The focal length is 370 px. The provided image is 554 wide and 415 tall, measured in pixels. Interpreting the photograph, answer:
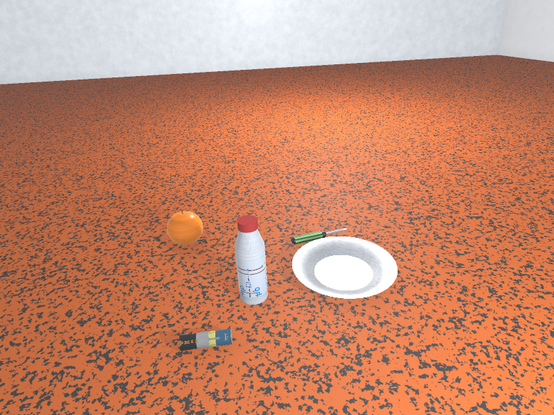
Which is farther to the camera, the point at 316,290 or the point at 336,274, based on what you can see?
the point at 336,274

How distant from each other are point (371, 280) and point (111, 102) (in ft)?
6.775

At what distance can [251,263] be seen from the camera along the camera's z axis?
21.60 inches

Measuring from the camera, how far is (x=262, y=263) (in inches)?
22.07

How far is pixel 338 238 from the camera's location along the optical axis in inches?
27.97

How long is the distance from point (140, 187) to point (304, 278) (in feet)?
2.006

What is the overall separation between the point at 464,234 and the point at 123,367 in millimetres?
650

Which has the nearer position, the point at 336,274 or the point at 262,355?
the point at 262,355

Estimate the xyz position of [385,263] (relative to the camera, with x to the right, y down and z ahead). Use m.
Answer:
(0.189, 0.097, 0.643)

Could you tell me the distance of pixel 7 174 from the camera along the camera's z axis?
115.7cm

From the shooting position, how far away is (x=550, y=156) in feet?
3.617

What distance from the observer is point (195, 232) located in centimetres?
72.3

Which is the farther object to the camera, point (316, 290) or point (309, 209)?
point (309, 209)

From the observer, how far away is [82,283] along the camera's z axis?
2.140 ft

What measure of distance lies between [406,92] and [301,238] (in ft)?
5.448

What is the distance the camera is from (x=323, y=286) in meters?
0.609

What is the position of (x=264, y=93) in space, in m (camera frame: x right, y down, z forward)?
(-0.073, -0.682, 2.213)
